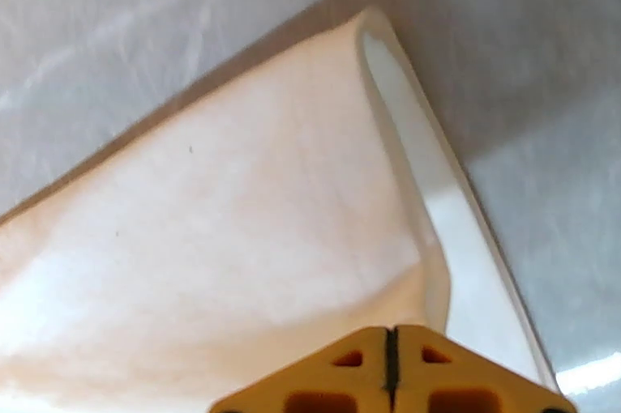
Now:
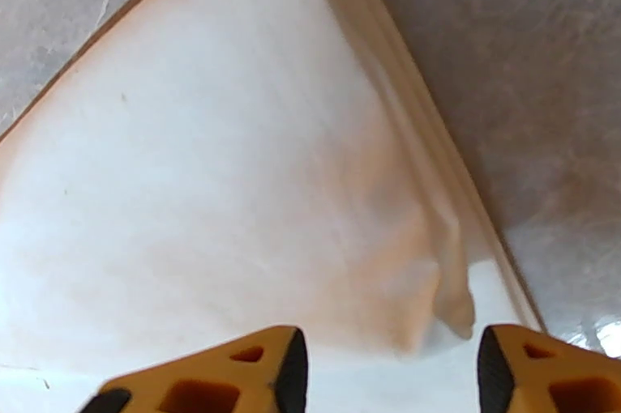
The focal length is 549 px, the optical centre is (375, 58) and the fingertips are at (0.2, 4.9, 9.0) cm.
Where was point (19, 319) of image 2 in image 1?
[31, 350]
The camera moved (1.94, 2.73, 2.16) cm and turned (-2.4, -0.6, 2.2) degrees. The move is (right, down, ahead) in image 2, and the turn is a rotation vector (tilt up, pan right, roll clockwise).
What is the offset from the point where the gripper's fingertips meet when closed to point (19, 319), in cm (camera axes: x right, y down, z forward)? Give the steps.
Same point in image 1: (31, 350)
Lens distortion: too large to triangulate
Estimated depth ≈ 19.8 cm
Right of the camera ≈ -17.6 cm
Down from the camera ≈ 12.9 cm
Offset = (right, down, depth) - fingertips = (-17.6, 12.9, 19.8) - (0.2, 4.9, 9.0) = (-17.8, 8.0, 10.8) cm
Between the fingers? no
